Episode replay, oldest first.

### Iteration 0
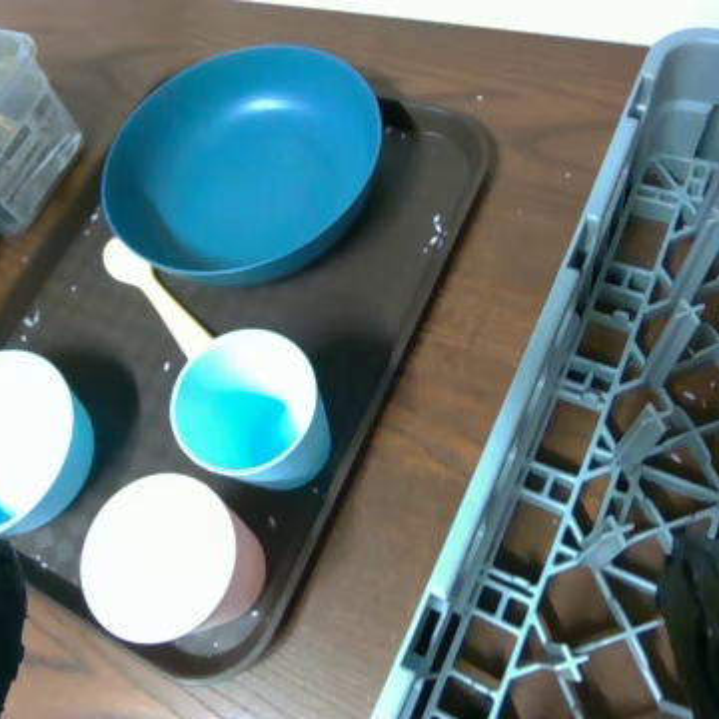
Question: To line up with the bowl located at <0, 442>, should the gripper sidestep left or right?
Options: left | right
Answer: left

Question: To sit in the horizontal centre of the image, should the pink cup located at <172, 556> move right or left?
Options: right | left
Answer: right

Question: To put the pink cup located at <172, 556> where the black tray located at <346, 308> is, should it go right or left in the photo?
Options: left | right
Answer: right


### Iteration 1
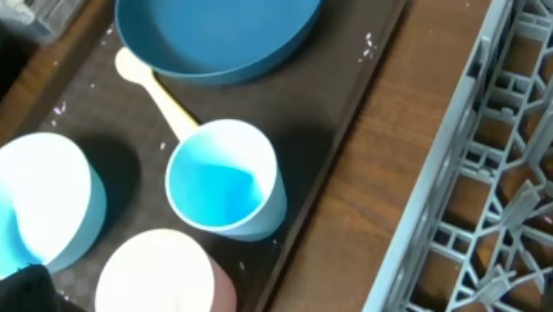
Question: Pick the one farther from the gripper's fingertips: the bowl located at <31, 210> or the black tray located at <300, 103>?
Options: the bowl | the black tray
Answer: the bowl

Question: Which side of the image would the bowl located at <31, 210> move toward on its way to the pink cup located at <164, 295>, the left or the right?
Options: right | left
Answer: right

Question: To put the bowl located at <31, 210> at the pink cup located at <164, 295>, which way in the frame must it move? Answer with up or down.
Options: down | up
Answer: down

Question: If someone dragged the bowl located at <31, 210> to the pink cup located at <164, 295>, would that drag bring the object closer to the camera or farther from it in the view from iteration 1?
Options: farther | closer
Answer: closer

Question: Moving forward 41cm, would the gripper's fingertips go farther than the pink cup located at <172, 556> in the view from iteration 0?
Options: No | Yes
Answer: Yes

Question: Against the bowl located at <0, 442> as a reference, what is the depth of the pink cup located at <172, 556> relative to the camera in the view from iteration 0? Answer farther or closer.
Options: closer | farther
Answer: closer

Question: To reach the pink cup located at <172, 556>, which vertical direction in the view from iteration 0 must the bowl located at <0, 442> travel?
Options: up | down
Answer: down

